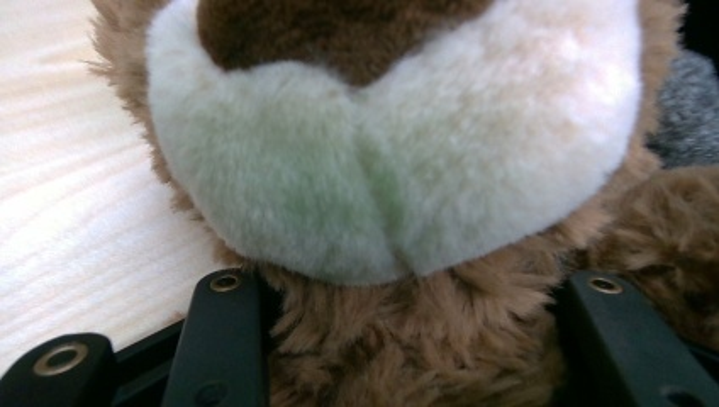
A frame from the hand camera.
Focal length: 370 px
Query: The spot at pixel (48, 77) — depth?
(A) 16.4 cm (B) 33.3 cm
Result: A
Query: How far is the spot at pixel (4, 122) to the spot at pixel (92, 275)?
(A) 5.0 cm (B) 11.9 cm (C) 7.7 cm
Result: C
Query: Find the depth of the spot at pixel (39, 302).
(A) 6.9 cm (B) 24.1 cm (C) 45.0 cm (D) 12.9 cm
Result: D
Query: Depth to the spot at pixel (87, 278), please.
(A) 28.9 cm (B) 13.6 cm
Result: B
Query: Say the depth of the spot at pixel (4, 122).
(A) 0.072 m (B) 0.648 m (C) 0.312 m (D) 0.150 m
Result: D
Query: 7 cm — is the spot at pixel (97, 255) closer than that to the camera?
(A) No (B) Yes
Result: A
